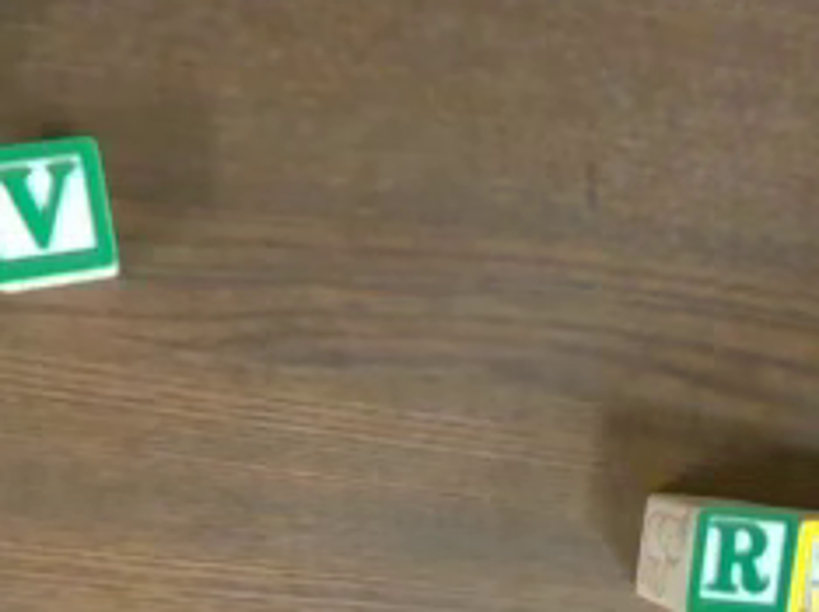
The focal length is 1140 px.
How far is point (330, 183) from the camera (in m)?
0.301
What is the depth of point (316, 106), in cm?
29.8
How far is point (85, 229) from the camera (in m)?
0.260
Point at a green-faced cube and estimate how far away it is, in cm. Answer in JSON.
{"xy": [33, 180], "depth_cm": 25.7}
